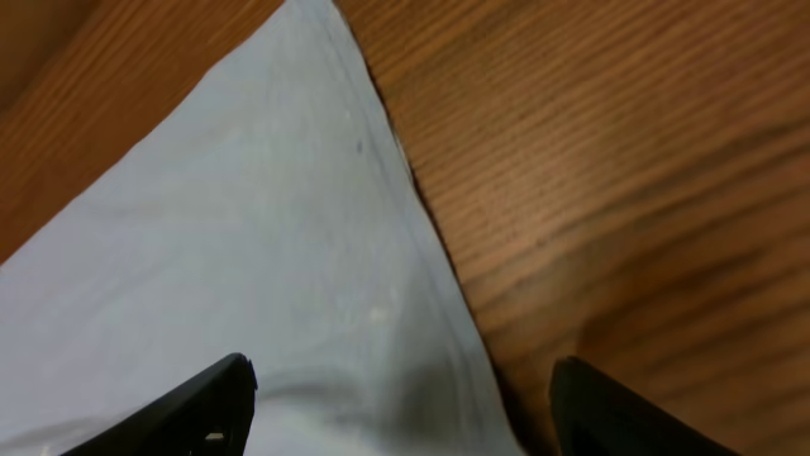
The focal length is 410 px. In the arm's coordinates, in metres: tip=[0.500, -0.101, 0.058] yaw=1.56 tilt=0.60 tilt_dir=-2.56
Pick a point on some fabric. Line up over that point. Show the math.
Fabric: pixel (246, 245)
Where the gripper would land: (464, 328)
Error right in the image ≈ -0.107 m
Error up in the image ≈ 0.032 m
Image right, in the arm's axes = (cos(yaw), sin(yaw)) = (cos(1.56), sin(1.56)) = (0.011, 1.000)
Image up, in the arm's axes = (-sin(yaw), cos(yaw)) = (-1.000, 0.011)
Move = error right * image right + error up * image up = -0.107 * (0.011, 1.000) + 0.032 * (-1.000, 0.011) = (-0.033, -0.107) m
Target = tip + move = (0.500, -0.101) + (-0.033, -0.107) = (0.467, -0.208) m
Length of the move = sqrt((-0.033)^2 + (-0.107)^2) = 0.112 m
Lined up already (within 0.02 m)? 0.112 >= 0.02, so no
